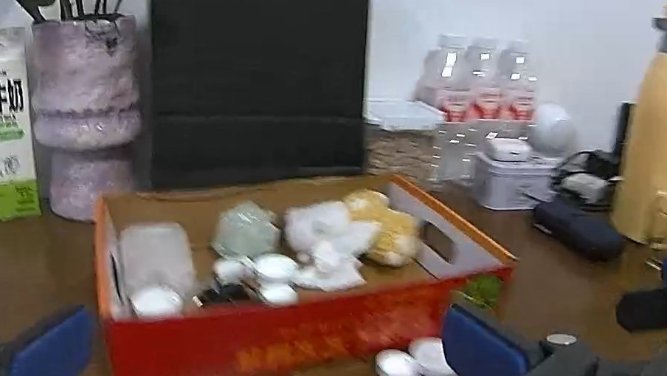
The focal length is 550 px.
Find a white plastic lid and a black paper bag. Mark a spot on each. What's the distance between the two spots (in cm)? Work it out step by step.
White plastic lid: at (398, 369), depth ~ 38.1 cm
Black paper bag: at (259, 32), depth ~ 60.1 cm
Gap across the image ~ 32.0 cm
Depth gap = 60.1 - 38.1 = 22.0 cm
Total distance = sqrt(gap across the image**2 + depth gap**2) = sqrt(32.0**2 + 22.0**2) = 38.8 cm
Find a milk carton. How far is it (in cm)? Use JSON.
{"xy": [1, 113], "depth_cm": 58.9}
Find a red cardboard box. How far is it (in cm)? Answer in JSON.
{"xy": [226, 343], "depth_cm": 35.5}
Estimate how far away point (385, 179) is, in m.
0.61
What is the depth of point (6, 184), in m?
0.61
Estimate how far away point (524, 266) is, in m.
0.55
